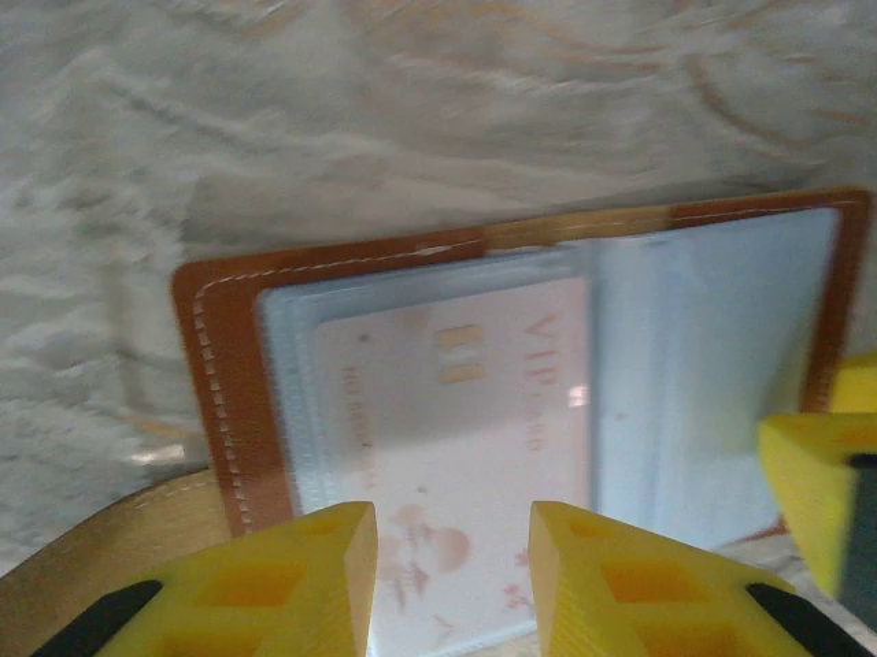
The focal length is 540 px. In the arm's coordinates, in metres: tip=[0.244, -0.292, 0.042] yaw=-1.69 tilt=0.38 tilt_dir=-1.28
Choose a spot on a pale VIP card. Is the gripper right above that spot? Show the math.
Pale VIP card: pixel (455, 400)
Where the gripper would land: (417, 470)
Gap right in the picture ≈ 0.008 m
Gap up in the picture ≈ 0.015 m
Picture right, in the arm's axes = (cos(yaw), sin(yaw)) = (cos(-1.69), sin(-1.69)) = (-0.119, -0.993)
Picture up, in the arm's axes = (-sin(yaw), cos(yaw)) = (0.993, -0.119)
Move = gap right · picture right + gap up · picture up = 0.008 · (-0.119, -0.993) + 0.015 · (0.993, -0.119) = (0.014, -0.010) m
New position = tip + move = (0.244, -0.292) + (0.014, -0.010) = (0.258, -0.302) m
Distance to move = √(0.014² + (-0.010)²) = 0.017 m
Lined up (within 0.02 m)? 0.017 < 0.02, so yes
